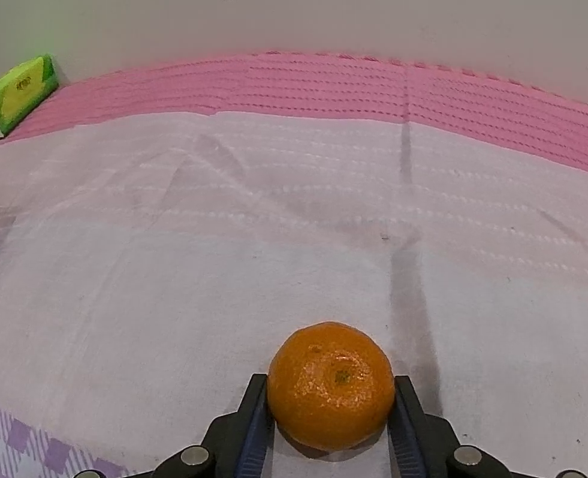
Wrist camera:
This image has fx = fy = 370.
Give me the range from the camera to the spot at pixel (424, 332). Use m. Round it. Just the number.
0.13
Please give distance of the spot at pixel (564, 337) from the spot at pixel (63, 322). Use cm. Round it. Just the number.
23
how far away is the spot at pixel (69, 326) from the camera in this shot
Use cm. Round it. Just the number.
14
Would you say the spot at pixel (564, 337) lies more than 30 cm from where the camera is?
no
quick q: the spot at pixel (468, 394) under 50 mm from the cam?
no
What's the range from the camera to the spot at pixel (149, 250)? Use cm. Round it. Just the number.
17
